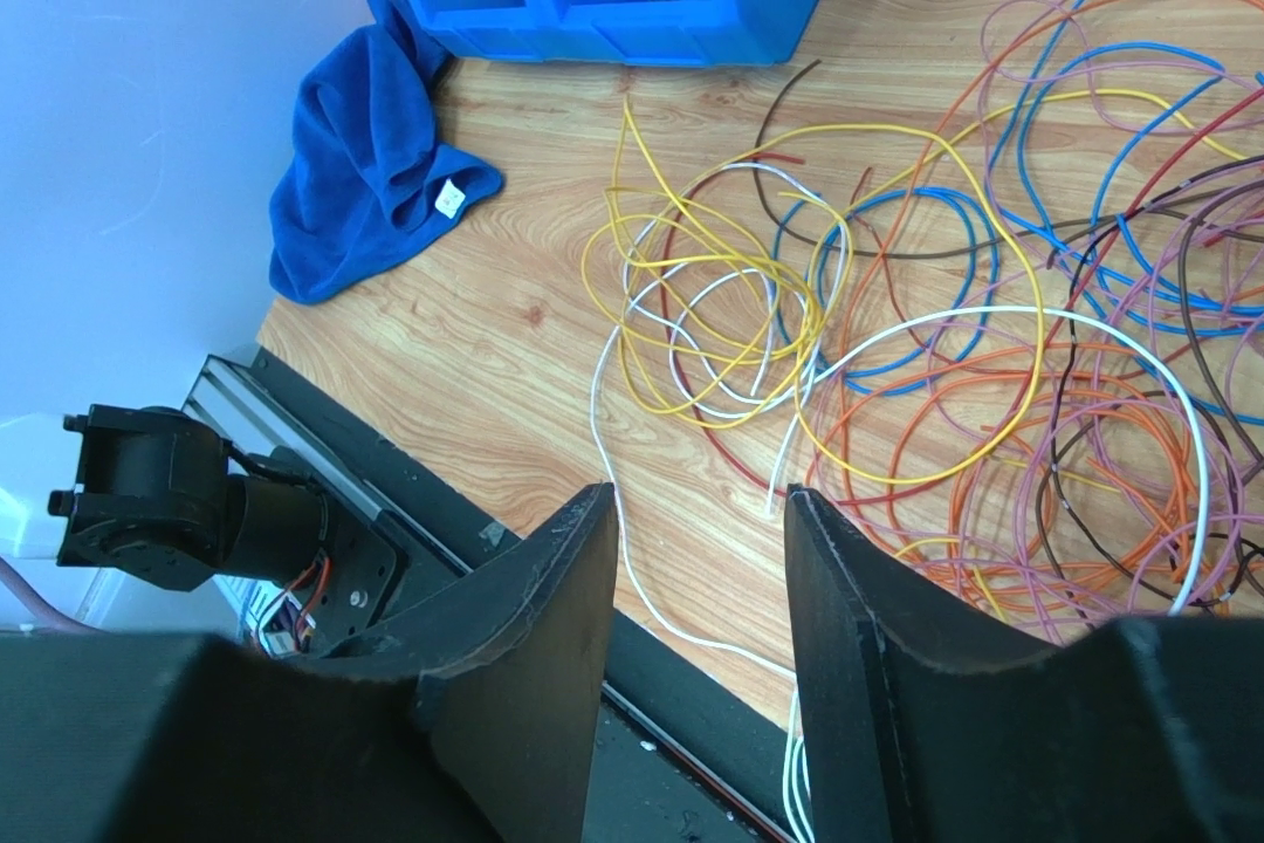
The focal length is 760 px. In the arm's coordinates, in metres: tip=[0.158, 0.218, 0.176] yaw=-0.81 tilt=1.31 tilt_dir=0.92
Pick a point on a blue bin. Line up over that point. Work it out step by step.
Blue bin: at (597, 36)
Spot straight below the gripper: (942, 605)
Error right in the picture: about -0.145 m
Error up in the picture: about 0.330 m
Picture right, in the arm's axes = (cos(yaw), sin(yaw)) = (cos(-0.81), sin(-0.81)) = (0.689, -0.724)
Picture up, in the arm's axes = (-sin(yaw), cos(yaw)) = (0.724, 0.689)
Move = error right * picture right + error up * picture up = -0.145 * (0.689, -0.724) + 0.330 * (0.724, 0.689) = (0.139, 0.332) m
New position = tip + move = (0.158, 0.218) + (0.139, 0.332) = (0.297, 0.550) m
Distance to move = sqrt(0.139^2 + 0.332^2) = 0.360 m
Lined up before the move (within 0.02 m)? 0.360 >= 0.02, so no
